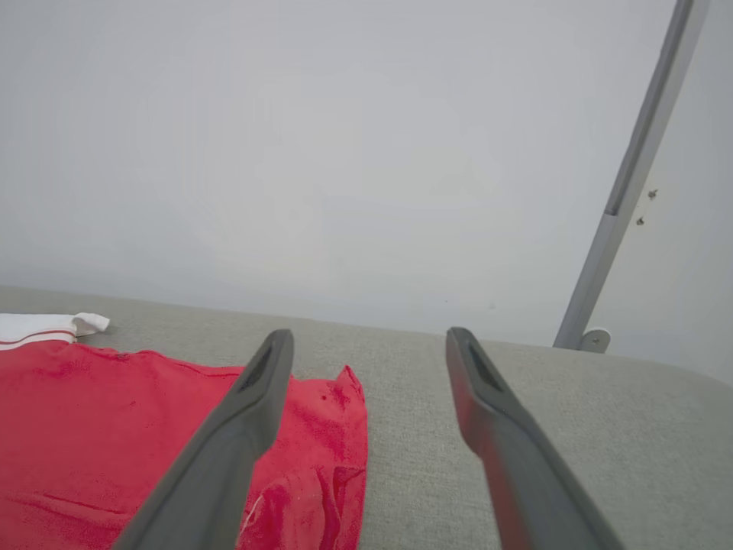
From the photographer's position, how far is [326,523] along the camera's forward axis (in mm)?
198

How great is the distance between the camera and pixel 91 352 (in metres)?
0.310

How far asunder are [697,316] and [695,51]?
377 mm

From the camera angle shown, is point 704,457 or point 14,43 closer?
point 704,457

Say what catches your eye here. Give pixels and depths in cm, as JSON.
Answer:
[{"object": "slanted metal pole", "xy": [629, 183], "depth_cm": 47.6}, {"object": "pale wall", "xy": [331, 153], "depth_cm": 46.6}]

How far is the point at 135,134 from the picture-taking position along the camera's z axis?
46.4 cm

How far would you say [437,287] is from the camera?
546 mm

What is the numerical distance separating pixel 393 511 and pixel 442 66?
423 mm

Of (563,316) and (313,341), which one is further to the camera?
(563,316)

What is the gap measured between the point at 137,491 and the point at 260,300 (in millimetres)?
362

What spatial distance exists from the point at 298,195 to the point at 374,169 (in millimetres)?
105

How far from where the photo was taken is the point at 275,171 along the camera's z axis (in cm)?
48.0

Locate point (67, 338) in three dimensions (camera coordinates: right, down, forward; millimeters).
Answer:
(-260, 55, 318)

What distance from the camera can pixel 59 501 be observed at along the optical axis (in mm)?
204

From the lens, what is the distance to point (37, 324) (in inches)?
13.03

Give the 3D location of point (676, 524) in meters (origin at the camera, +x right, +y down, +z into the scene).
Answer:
(0.190, 0.153, 0.224)

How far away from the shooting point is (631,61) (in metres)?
0.410

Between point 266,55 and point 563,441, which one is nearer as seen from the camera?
point 563,441
